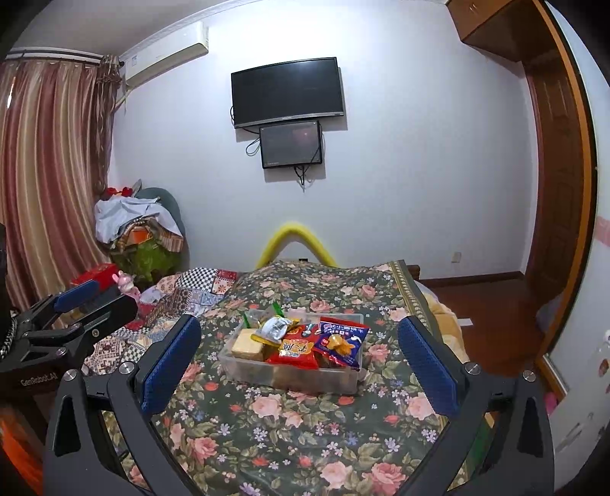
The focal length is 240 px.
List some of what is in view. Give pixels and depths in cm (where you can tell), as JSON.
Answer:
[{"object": "red packet", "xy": [294, 351], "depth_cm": 37.3}, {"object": "clear plastic box", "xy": [297, 378]}, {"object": "pale yellow block", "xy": [248, 345], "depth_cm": 40.2}, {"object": "patchwork quilt", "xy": [179, 294], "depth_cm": 107.7}, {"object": "floral bedspread", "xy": [290, 431], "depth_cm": 28.8}, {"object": "blue-purple chip packet", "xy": [343, 342], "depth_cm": 34.3}]

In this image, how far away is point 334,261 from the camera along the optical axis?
5.616ft

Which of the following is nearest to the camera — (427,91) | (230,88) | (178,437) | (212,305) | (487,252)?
(178,437)

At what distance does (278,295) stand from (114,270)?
951 mm

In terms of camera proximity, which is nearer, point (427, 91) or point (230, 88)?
point (427, 91)

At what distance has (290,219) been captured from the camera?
64.76 inches

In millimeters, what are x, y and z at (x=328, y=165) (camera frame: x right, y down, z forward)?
(203, -583, 1476)

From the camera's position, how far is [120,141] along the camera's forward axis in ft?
5.189

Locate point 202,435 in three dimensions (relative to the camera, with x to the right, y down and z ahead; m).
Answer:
(-0.156, 0.295, 0.275)

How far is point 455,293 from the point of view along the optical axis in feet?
5.071

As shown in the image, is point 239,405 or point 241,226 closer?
point 239,405

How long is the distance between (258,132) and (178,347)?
5.370ft

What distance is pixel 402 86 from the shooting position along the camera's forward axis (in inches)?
46.77

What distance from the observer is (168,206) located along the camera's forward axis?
160.7 cm

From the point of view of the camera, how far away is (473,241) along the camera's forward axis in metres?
1.498

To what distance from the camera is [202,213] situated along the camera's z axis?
5.627 feet

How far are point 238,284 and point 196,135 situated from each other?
1265 millimetres

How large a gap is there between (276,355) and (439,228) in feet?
5.266
